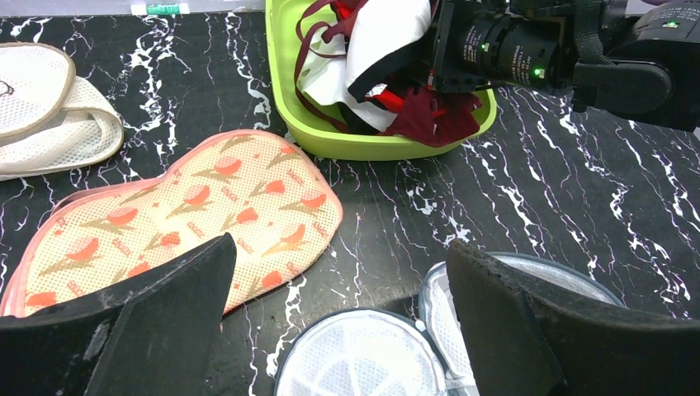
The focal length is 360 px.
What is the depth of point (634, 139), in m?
0.57
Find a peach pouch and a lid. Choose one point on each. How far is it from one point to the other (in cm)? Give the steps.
Peach pouch: pixel (243, 189), depth ~ 39.4 cm
Lid: pixel (361, 354), depth ~ 31.1 cm
Difference in the image plane ~ 19.3 cm
Depth difference = 39.4 - 31.1 = 8.3 cm
Distance = sqrt(difference in the image plane**2 + depth difference**2) = sqrt(19.3**2 + 8.3**2) = 21.0 cm
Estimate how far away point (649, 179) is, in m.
0.54
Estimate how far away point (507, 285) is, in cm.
9.2
